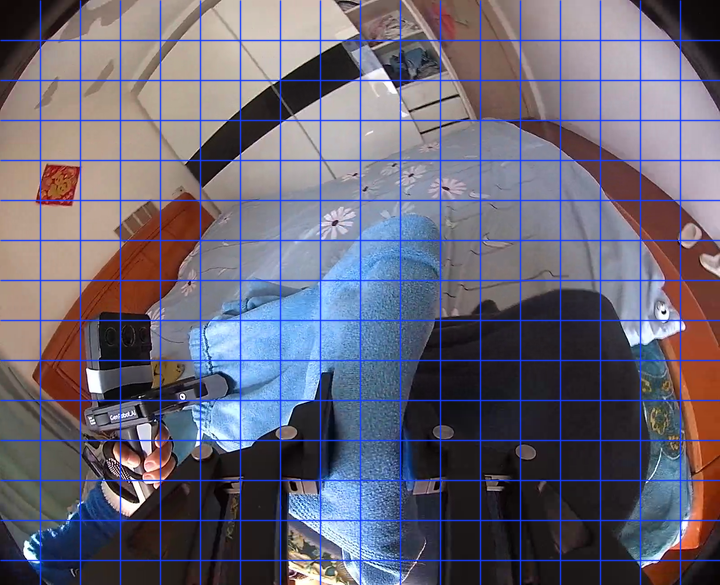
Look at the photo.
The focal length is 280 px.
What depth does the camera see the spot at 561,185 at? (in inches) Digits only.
19

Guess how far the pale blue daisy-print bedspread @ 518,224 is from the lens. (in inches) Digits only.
19

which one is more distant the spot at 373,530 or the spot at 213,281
spot at 213,281

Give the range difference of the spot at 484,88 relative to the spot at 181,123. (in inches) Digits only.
24

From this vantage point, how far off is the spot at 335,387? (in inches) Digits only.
4

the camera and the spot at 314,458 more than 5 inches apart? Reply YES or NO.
NO

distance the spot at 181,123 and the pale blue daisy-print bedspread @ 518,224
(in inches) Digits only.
95

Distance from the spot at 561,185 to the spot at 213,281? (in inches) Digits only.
59

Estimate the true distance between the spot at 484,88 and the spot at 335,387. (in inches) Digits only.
139

